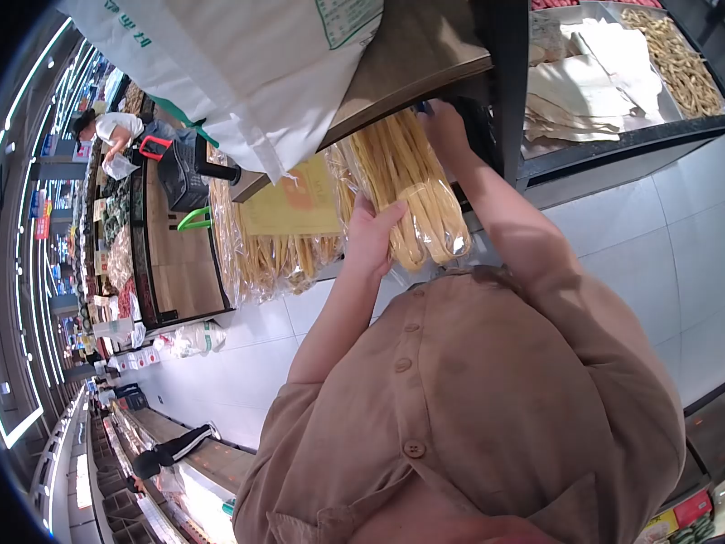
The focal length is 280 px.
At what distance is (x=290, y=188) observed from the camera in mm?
287

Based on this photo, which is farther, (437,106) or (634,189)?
(634,189)

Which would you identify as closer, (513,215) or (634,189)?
(513,215)

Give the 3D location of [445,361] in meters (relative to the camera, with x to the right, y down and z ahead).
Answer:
(0.069, 0.076, 0.219)

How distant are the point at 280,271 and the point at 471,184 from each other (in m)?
0.397

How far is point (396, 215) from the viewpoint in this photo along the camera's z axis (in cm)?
34.9

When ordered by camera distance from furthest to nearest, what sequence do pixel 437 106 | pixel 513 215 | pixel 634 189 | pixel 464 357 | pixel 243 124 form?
pixel 634 189 > pixel 437 106 > pixel 513 215 > pixel 464 357 > pixel 243 124

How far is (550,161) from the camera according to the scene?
14.83 inches

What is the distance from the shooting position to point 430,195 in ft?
1.114

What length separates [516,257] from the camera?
0.319 metres

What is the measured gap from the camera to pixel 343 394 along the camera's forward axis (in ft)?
0.793

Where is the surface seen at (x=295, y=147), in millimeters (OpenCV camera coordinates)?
(-44, -78, 160)

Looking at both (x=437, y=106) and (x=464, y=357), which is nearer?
(x=464, y=357)

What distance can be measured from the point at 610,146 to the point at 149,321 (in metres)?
2.357

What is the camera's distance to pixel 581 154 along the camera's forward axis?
0.345 m

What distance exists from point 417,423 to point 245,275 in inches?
19.24

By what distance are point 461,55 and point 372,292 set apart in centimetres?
30.4

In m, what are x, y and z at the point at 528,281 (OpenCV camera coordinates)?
(0.208, 0.012, 0.307)

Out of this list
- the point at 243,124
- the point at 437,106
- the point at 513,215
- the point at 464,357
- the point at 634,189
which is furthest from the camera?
the point at 634,189

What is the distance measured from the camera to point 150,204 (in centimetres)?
175.5

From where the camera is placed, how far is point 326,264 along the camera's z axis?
516 mm

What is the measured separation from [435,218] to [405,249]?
0.055m

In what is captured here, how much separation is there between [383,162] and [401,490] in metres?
0.366
